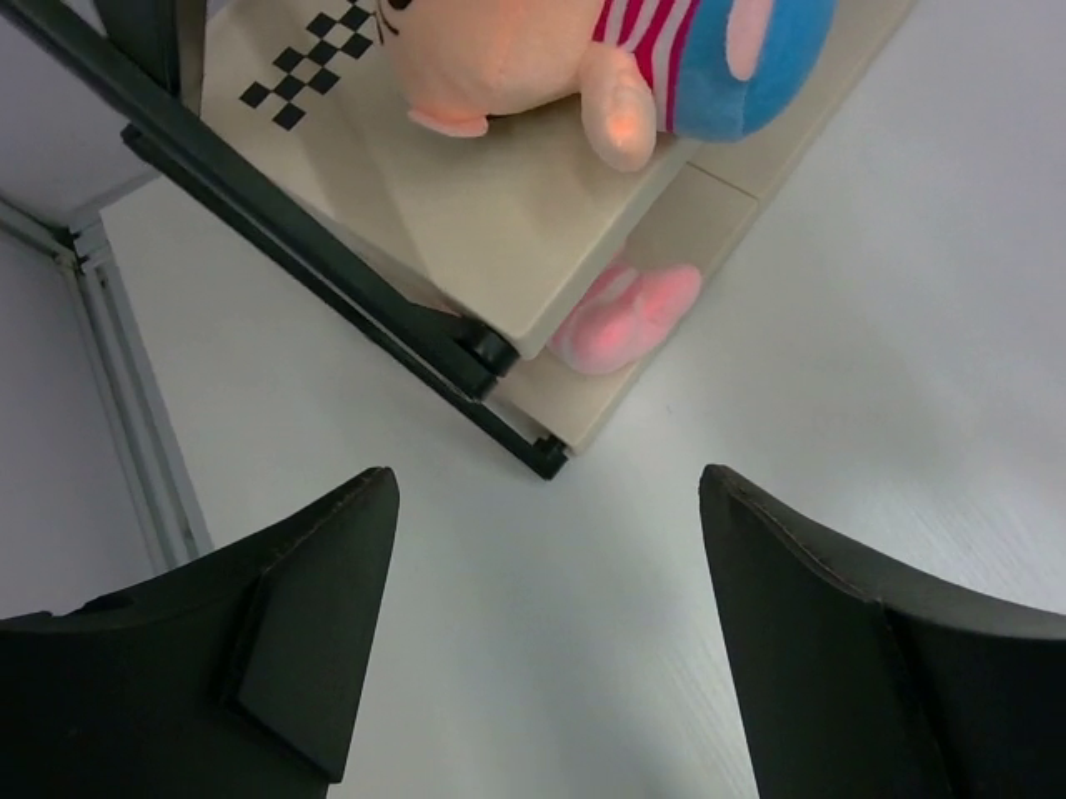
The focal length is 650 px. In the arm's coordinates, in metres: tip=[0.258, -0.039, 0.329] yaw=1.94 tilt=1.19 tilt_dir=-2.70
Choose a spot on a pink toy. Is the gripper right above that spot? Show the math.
Pink toy: at (625, 317)
Going straight down, the gripper lands at: (629, 567)
Error right in the picture ≈ 0.008 m
Error up in the picture ≈ 0.137 m
Picture right, in the arm's axes = (cos(yaw), sin(yaw)) = (cos(1.94), sin(1.94)) = (-0.361, 0.933)
Picture up, in the arm's axes = (-sin(yaw), cos(yaw)) = (-0.933, -0.361)
Move = error right * picture right + error up * picture up = 0.008 * (-0.361, 0.933) + 0.137 * (-0.933, -0.361) = (-0.131, -0.042) m
Target = tip + move = (0.258, -0.039) + (-0.131, -0.042) = (0.127, -0.081) m
Length of the move = sqrt((-0.131)^2 + (-0.042)^2) = 0.138 m
Lined up (within 0.02 m)? 0.138 >= 0.02, so no
